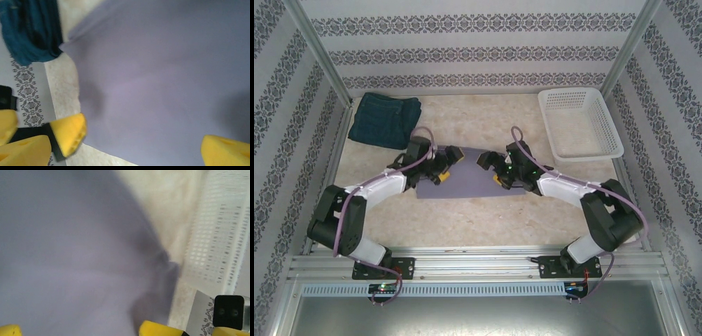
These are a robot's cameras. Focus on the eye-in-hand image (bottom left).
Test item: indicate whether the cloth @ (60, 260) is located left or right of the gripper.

left

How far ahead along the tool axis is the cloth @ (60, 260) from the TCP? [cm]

~9.3 cm

